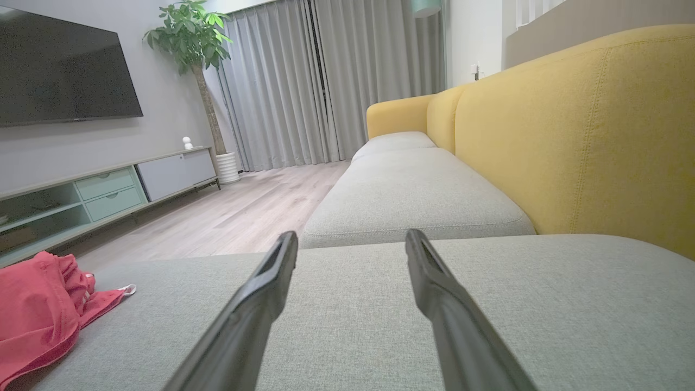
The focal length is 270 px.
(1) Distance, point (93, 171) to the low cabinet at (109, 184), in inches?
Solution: 5.3 inches
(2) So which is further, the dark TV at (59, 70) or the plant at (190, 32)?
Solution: the plant
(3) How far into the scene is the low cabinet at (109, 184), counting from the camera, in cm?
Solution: 185.5 centimetres
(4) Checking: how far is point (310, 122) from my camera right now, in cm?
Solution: 367.0 centimetres
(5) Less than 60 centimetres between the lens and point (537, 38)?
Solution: no
